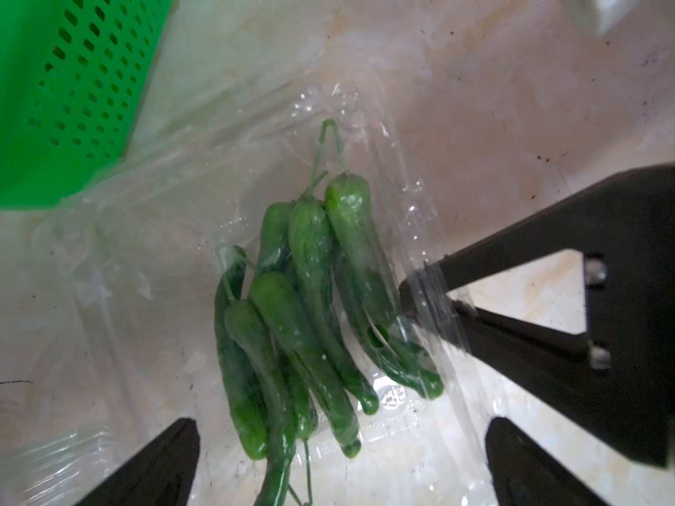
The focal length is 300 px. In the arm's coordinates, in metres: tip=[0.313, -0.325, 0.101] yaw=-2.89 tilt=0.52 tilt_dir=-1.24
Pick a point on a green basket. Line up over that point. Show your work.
Green basket: pixel (20, 116)
Going straight down, the gripper lands at: (340, 386)
Gap right in the image ≈ -0.123 m
Gap up in the image ≈ 0.105 m
Image right, in the arm's axes = (cos(yaw), sin(yaw)) = (cos(-2.89), sin(-2.89)) = (-0.969, -0.249)
Image up, in the arm's axes = (-sin(yaw), cos(yaw)) = (0.249, -0.969)
Move = gap right · image right + gap up · image up = -0.123 · (-0.969, -0.249) + 0.105 · (0.249, -0.969) = (0.145, -0.071) m
New position = tip + move = (0.313, -0.325) + (0.145, -0.071) = (0.458, -0.396) m
Distance to move = √(0.145² + (-0.071)²) = 0.161 m
Lined up to begin with (within 0.02 m)? 0.161 ≥ 0.02, so no
